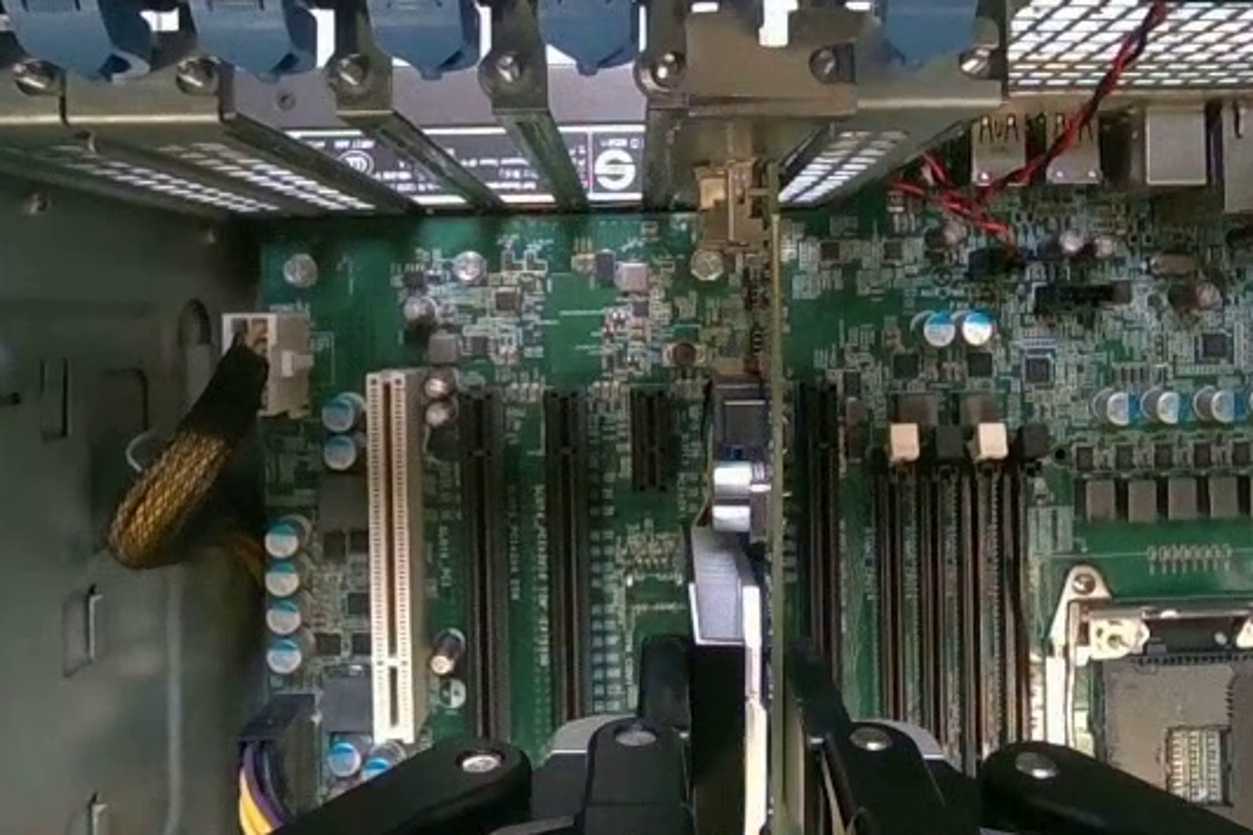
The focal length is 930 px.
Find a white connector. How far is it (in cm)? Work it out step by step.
Location: (396, 544)
Opposite edges: (394, 370), (399, 737)
Size in pixels = √((399 - 394)² + (737 - 370)²) = 367 px
Real size ≈ 8.5 cm
Depth = focal length × real size / size in pixels = 930 × 8.5 / 367 = 21.5 cm
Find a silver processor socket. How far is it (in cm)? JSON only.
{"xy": [1214, 711], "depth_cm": 23.0}
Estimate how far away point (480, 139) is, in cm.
14.4
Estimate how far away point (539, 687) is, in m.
0.227
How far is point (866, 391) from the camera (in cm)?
23.2
